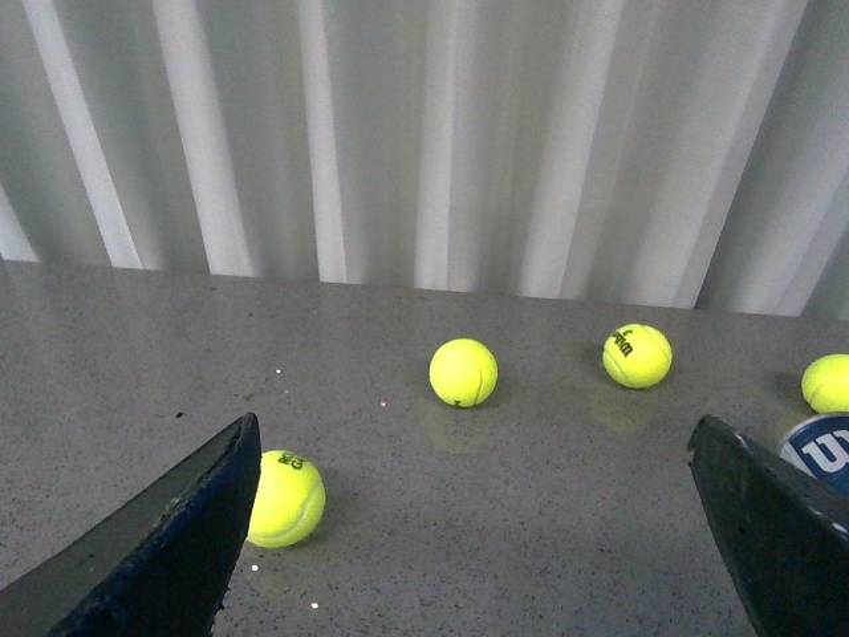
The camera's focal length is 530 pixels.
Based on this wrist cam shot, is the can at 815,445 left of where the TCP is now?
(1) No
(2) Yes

1

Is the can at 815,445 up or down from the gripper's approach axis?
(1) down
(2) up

1

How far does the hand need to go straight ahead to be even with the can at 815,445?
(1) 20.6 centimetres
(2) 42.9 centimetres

1

